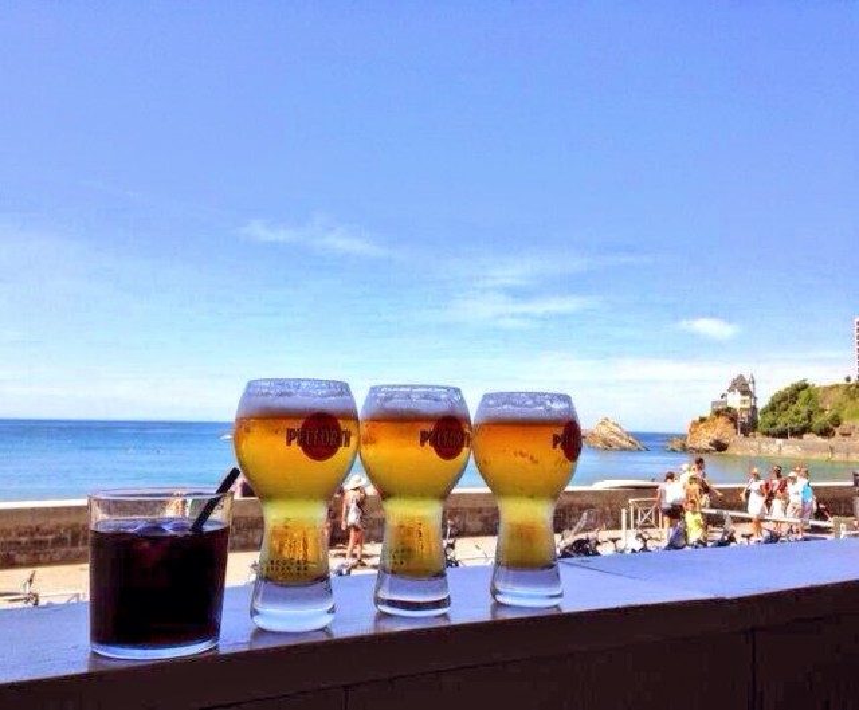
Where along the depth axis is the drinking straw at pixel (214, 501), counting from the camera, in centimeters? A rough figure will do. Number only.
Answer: 81
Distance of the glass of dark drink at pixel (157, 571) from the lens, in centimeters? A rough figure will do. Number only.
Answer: 78
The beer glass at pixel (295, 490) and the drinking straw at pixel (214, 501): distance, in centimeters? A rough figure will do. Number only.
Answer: 6
